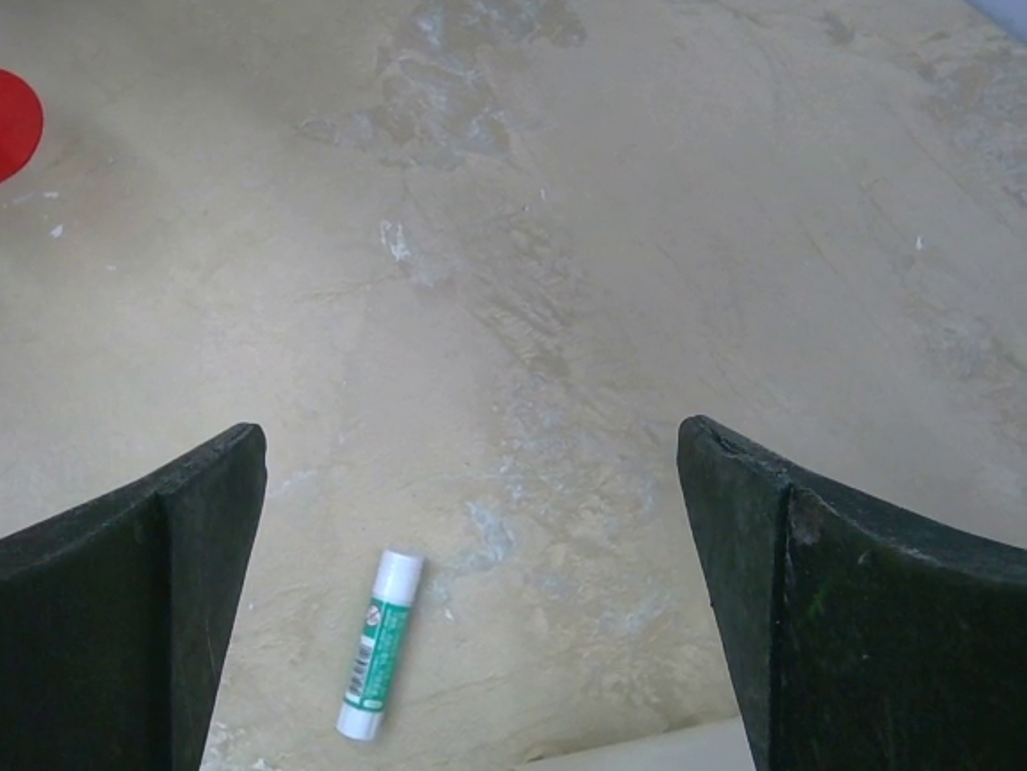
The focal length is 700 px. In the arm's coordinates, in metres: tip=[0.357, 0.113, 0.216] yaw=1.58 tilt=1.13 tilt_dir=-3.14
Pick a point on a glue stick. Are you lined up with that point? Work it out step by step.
Glue stick: pixel (399, 572)
Where the gripper would land, going straight down: (459, 482)
Gap right in the picture ≈ -0.027 m
Gap up in the picture ≈ -0.042 m
Picture right, in the arm's axes = (cos(yaw), sin(yaw)) = (cos(1.58), sin(1.58)) = (-0.009, 1.000)
Picture up, in the arm's axes = (-sin(yaw), cos(yaw)) = (-1.000, -0.009)
Move = gap right * picture right + gap up * picture up = -0.027 * (-0.009, 1.000) + (-0.042) * (-1.000, -0.009) = (0.042, -0.027) m
Goal = tip + move = (0.357, 0.113) + (0.042, -0.027) = (0.399, 0.086) m
Distance to move = sqrt(0.042^2 + (-0.027)^2) = 0.050 m
Lined up (within 0.02 m)? 0.050 >= 0.02, so no
